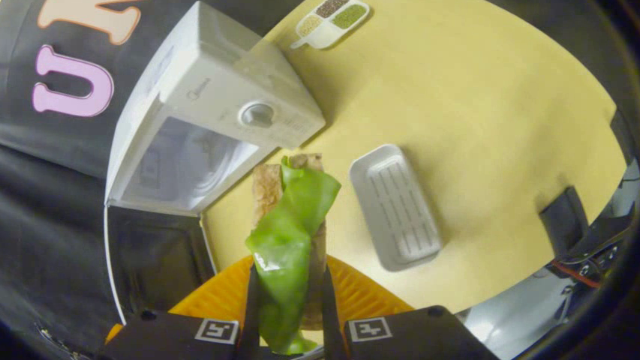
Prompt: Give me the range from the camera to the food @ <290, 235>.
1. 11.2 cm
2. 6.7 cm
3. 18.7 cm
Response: 1

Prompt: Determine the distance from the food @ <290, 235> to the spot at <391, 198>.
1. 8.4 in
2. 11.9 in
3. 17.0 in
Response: 1

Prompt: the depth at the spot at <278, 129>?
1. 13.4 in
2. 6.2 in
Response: 1

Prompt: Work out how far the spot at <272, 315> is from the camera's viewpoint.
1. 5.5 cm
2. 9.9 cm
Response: 2

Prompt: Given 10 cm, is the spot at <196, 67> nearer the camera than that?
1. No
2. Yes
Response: 1

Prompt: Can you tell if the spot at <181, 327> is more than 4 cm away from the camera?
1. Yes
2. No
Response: 1

